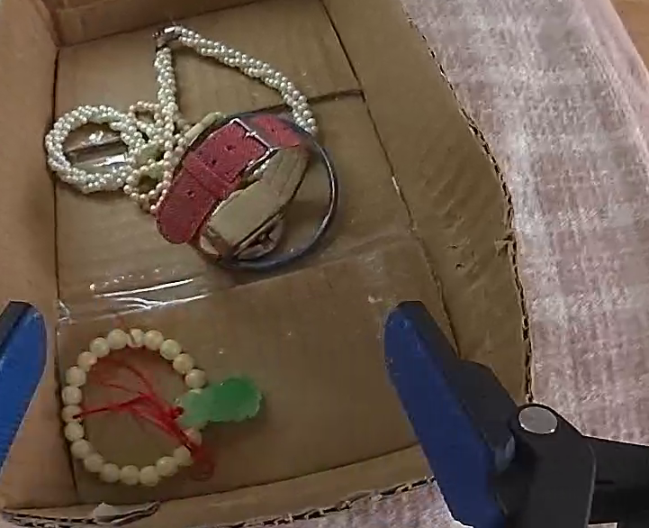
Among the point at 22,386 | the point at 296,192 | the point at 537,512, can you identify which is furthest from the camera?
the point at 296,192

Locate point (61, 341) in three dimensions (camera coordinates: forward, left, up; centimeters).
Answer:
(20.5, 10.4, -3.5)

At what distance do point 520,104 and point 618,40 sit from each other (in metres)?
0.121

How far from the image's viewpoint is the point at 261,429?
19.8 cm

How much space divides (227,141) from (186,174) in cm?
1.8

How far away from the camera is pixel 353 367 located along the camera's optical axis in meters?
0.206

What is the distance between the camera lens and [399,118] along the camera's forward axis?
0.227m

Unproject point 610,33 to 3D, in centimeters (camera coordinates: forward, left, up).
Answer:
(30.2, -19.2, 13.4)

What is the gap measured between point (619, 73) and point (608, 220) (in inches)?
4.37

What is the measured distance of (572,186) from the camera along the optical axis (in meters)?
0.241

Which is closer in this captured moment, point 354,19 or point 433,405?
point 433,405

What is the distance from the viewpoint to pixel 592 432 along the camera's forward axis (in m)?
0.202

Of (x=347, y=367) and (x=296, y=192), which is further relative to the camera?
(x=296, y=192)

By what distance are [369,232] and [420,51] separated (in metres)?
0.075

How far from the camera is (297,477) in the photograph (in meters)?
0.193

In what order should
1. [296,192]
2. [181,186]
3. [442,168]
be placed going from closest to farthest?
[181,186]
[442,168]
[296,192]

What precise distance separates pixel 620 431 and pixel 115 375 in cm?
20.5

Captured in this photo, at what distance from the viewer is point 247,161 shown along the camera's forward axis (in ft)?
0.589

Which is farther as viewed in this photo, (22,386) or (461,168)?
(461,168)

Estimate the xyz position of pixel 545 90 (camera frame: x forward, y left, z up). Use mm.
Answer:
(262, -118, 83)

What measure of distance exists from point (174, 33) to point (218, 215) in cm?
10.4

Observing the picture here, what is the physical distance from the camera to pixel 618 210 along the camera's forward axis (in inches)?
9.28

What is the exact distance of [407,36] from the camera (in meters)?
0.201
